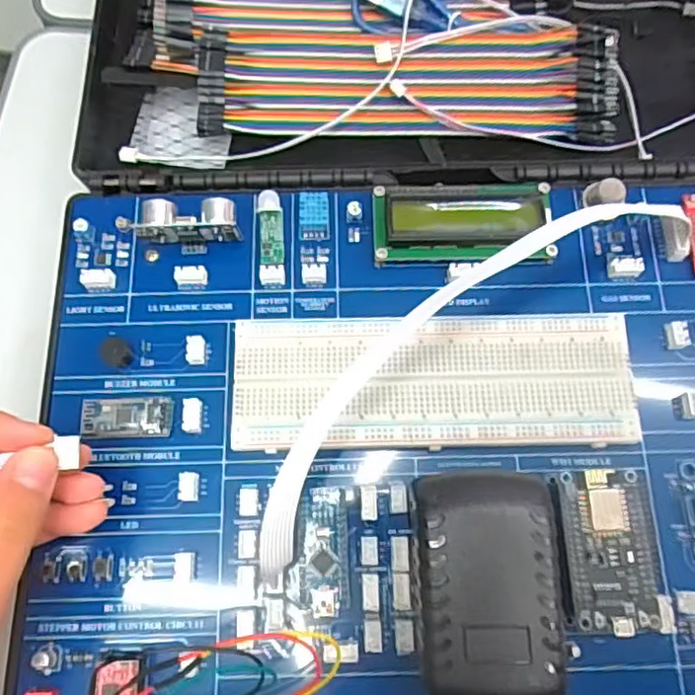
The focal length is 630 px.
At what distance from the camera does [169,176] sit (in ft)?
0.96

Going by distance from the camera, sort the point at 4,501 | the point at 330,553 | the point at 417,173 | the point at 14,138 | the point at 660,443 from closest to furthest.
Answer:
1. the point at 4,501
2. the point at 330,553
3. the point at 660,443
4. the point at 417,173
5. the point at 14,138

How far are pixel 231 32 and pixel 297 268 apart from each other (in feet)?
0.48

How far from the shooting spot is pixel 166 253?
0.932 ft

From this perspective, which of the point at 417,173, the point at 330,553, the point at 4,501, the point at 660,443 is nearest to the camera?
the point at 4,501

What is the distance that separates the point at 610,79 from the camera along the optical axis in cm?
32.1

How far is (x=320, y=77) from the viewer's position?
33.0cm

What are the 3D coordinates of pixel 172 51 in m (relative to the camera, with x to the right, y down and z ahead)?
(-0.092, -0.155, 0.328)

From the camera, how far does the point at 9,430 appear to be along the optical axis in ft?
0.69

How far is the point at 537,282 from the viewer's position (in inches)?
11.07

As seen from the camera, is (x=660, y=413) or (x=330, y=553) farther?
(x=660, y=413)

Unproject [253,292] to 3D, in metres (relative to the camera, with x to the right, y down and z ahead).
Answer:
(-0.042, -0.024, 0.280)

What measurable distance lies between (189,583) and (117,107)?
0.24 m

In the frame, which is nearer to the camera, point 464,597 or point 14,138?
point 464,597

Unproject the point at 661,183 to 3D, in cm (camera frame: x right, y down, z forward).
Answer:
(14.7, -7.7, 29.3)

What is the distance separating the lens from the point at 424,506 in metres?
0.22

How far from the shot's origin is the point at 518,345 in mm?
263

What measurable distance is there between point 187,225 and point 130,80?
0.11 meters

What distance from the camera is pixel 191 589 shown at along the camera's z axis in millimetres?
247

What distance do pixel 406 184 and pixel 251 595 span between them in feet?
0.62

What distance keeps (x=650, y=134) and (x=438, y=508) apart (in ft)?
0.74

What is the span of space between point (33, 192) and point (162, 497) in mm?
208

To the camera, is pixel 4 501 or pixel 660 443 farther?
pixel 660 443
